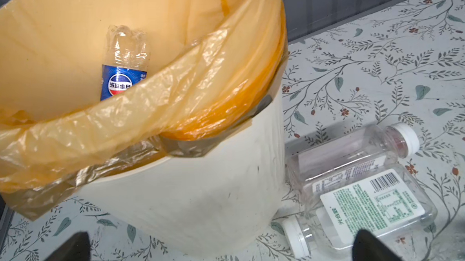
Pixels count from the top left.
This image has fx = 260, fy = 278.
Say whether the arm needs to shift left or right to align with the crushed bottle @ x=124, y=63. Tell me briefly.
Left, that's it.

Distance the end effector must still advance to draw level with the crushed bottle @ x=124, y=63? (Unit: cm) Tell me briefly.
Roughly 23 cm ahead of the tips.

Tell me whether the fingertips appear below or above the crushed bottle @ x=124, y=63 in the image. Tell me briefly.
In the image, the fingertips are below the crushed bottle @ x=124, y=63.

